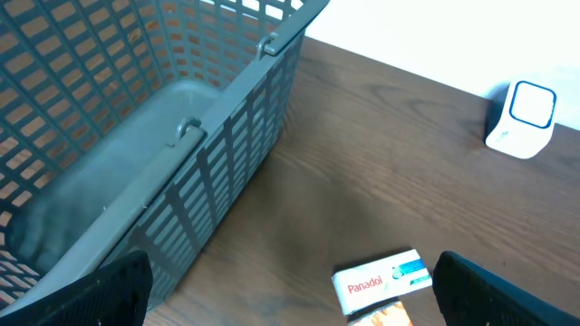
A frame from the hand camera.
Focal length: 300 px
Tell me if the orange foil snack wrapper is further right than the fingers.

Yes.

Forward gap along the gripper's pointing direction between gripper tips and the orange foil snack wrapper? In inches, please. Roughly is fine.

7 inches.

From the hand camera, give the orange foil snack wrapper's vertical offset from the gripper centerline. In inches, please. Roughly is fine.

Down 10 inches.

